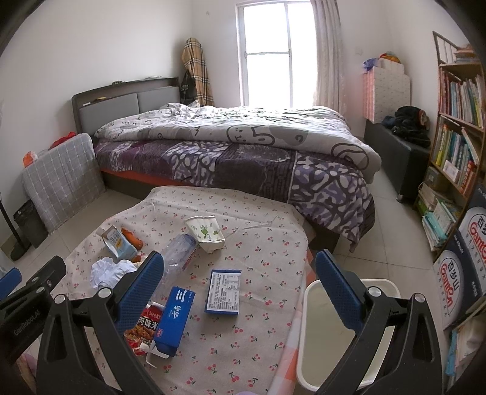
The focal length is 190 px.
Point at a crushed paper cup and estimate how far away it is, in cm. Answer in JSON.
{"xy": [205, 232], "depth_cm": 40.8}
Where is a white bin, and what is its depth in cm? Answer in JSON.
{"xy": [313, 334], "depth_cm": 26.5}
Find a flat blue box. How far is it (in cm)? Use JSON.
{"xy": [223, 291], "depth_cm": 30.4}
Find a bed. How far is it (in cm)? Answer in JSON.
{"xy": [258, 158], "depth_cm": 62.8}
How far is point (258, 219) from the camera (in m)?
0.49
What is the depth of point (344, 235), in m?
0.51
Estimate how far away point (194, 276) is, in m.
0.35
